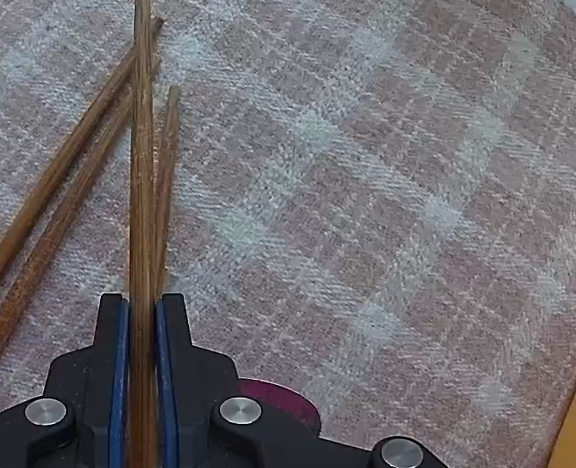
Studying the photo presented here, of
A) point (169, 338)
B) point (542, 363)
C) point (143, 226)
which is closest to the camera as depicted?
point (169, 338)

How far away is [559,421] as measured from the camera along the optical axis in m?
0.154

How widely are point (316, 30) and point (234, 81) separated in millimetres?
35

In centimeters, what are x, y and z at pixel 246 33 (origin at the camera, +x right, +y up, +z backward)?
(-1.2, 6.6, -16.4)

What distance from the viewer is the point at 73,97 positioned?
15.5 centimetres

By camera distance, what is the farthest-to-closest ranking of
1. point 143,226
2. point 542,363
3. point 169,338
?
point 542,363
point 143,226
point 169,338

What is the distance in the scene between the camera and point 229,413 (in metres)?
0.083

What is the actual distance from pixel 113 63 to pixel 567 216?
16.6cm

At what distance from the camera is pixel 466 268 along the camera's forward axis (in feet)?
0.523

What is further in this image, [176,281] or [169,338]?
[176,281]

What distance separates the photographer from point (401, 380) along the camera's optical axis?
0.495ft

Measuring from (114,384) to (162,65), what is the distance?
0.362ft

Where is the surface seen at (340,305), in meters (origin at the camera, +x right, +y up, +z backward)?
(0.016, -0.021, -0.153)

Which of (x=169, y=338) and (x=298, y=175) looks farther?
(x=298, y=175)

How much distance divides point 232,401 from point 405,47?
135 millimetres

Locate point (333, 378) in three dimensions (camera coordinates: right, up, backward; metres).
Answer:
(0.015, -0.042, -0.149)

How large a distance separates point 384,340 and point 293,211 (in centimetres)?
4.7

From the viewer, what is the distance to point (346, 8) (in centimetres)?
17.2

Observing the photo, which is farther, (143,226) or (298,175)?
(298,175)

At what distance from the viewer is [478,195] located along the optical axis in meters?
0.164

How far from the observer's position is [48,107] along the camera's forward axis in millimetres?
154

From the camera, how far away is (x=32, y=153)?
0.494 feet

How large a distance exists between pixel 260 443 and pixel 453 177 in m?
0.115
